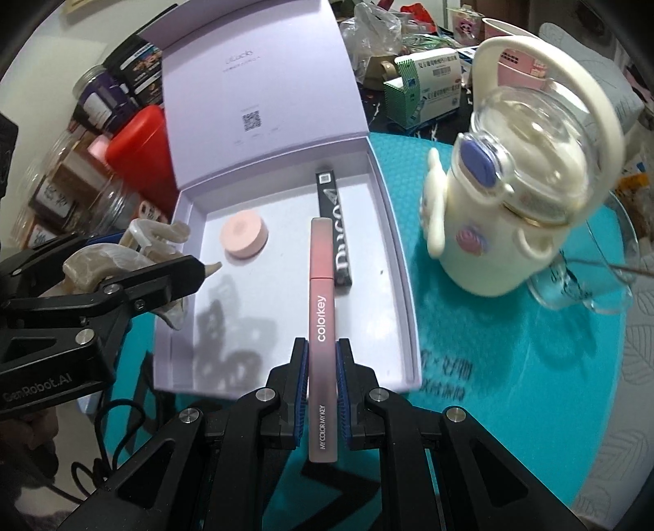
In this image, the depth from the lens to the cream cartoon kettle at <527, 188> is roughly 8cm.
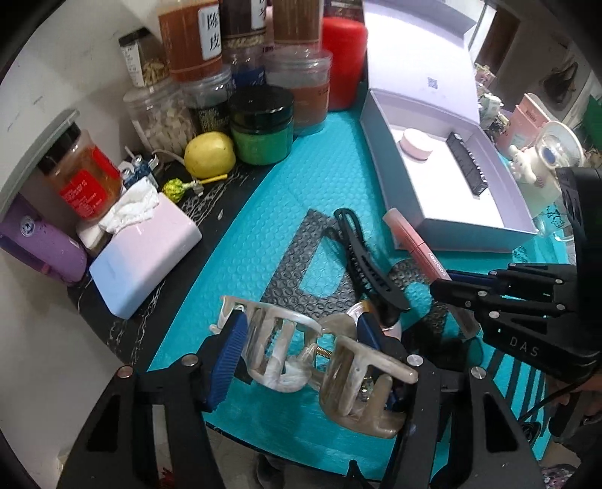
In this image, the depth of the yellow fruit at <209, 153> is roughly 21cm.
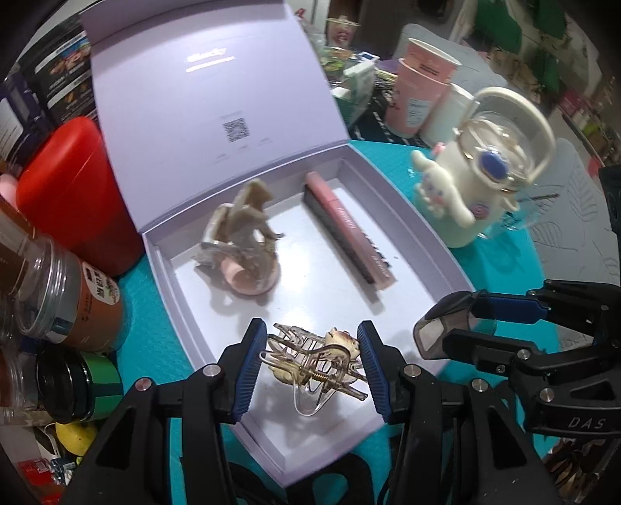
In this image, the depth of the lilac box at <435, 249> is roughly 20cm.
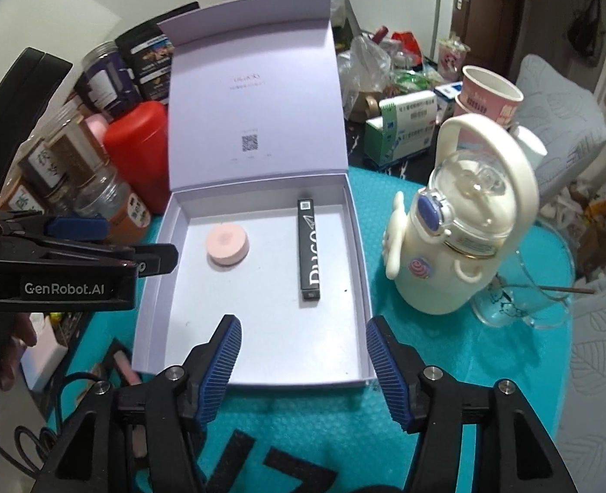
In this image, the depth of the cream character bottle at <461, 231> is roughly 15cm.
